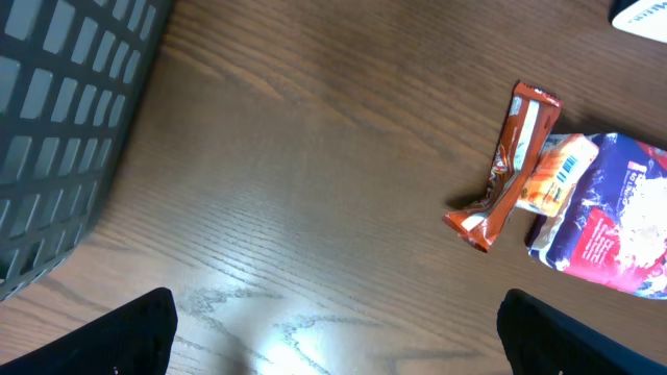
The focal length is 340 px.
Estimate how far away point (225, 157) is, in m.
0.328
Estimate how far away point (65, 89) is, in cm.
20.3
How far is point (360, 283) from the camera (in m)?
0.350
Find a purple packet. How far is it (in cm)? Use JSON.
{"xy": [600, 243], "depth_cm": 29.8}
